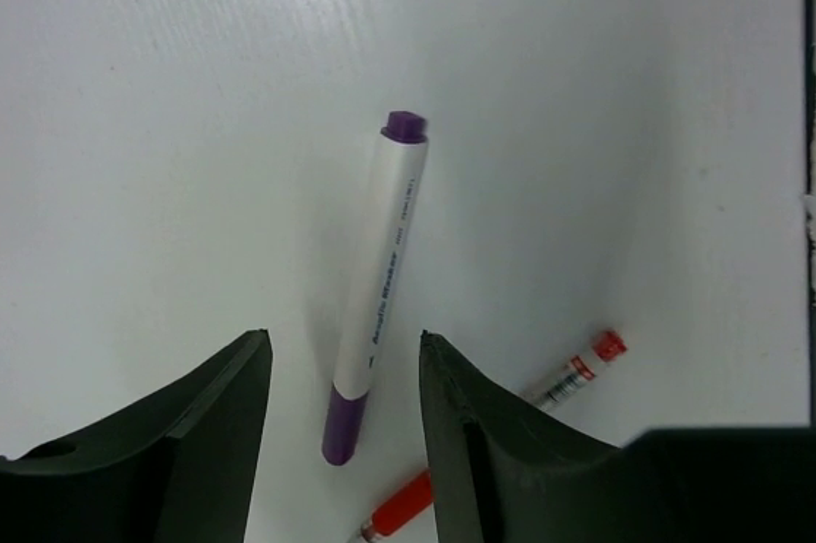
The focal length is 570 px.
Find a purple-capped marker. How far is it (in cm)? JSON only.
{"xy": [391, 187], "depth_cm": 16.6}
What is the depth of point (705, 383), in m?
0.19
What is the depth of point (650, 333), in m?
0.18
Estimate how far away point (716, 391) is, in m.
0.19
